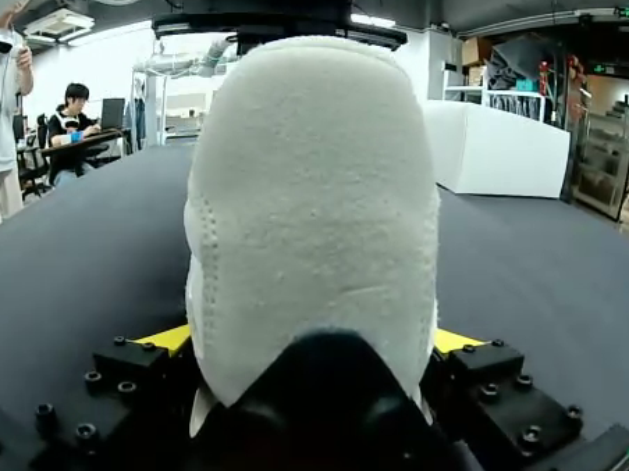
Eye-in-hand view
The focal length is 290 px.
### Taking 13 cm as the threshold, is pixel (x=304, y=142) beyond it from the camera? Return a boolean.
False

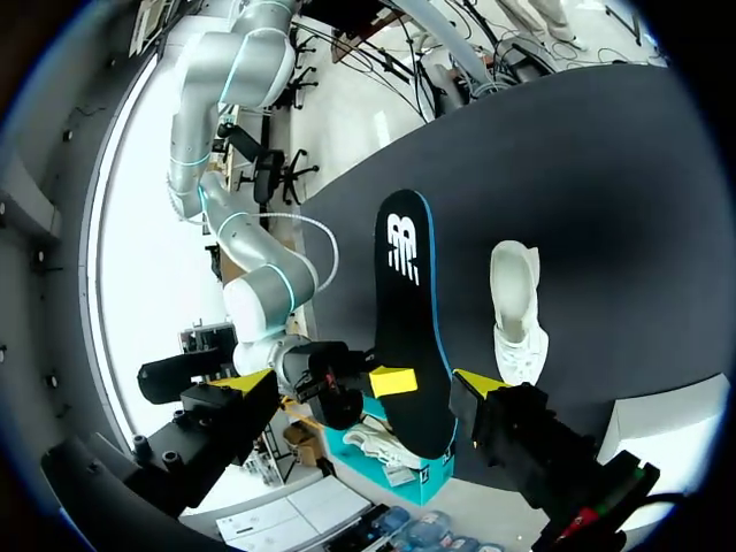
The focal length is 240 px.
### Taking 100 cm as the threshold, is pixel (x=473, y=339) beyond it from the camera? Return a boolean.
False

